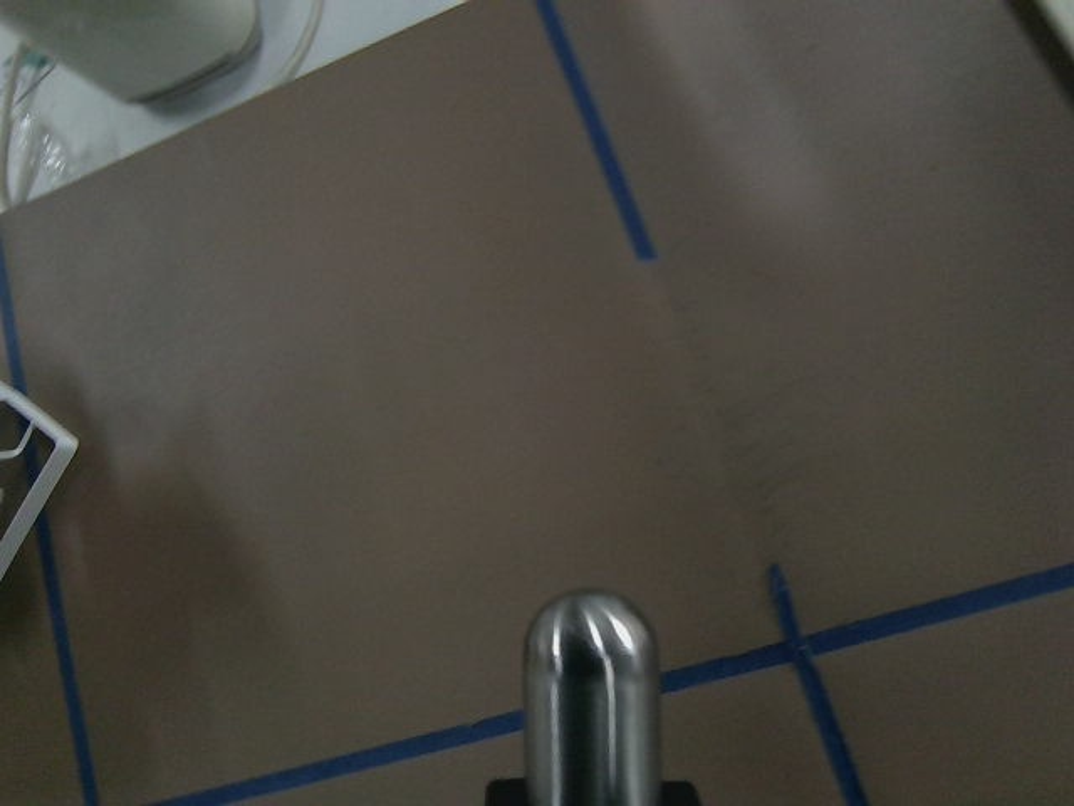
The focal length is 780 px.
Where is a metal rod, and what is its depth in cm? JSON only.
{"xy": [591, 645], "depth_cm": 12.6}
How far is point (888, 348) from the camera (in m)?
0.386
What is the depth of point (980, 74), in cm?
40.1
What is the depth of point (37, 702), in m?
0.456
